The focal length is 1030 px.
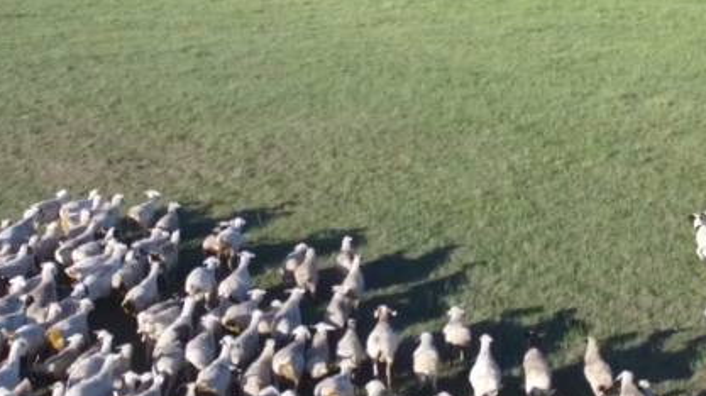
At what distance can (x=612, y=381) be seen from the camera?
13.0 metres

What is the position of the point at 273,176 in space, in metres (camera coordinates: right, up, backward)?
(-1.59, 0.42, -20.72)

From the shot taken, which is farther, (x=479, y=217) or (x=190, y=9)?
(x=190, y=9)

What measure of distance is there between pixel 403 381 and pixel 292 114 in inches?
477

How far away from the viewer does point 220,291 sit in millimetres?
15150

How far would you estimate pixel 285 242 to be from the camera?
1780 cm

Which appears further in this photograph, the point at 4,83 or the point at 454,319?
the point at 4,83

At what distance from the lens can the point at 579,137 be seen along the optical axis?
23184 mm

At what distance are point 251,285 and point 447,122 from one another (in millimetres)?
9889

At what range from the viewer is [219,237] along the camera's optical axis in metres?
16.7

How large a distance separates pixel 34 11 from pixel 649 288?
85.7ft

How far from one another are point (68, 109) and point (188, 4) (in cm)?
1353

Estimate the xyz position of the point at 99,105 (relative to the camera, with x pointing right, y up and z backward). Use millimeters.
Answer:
(-6180, 2246, -25268)

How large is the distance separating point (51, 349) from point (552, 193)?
399 inches

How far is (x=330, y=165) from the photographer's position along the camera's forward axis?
2142cm

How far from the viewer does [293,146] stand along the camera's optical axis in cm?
2245

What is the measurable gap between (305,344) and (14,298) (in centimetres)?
425

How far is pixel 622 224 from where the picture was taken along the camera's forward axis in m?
18.5

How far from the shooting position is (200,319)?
47.1 ft

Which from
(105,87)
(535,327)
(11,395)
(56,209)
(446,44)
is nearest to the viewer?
(11,395)

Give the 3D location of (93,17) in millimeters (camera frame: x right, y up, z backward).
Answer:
(-8684, 6047, -34821)

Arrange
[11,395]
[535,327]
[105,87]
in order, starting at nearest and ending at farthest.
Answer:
[11,395]
[535,327]
[105,87]

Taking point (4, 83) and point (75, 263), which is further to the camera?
point (4, 83)
